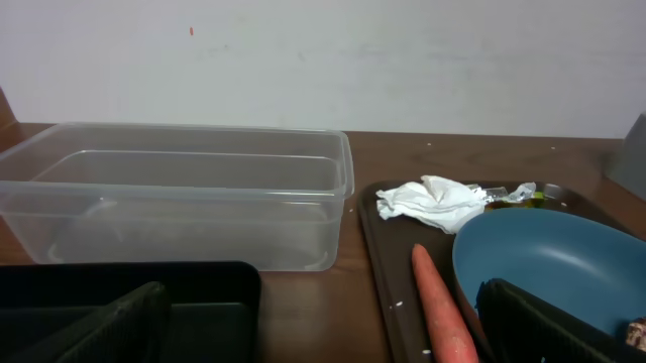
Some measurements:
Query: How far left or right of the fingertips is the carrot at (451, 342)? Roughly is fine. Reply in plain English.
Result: To line the gripper up with the carrot at (451, 342), it needs to move 9cm to the right.
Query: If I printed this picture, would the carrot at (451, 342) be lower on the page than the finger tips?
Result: Yes.
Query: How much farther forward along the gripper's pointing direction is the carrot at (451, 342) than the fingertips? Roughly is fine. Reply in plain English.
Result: For the fingertips to be even with the carrot at (451, 342), the arm must advance 9cm.
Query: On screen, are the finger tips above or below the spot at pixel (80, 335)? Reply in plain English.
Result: In the photo, the finger tips are above the spot at pixel (80, 335).
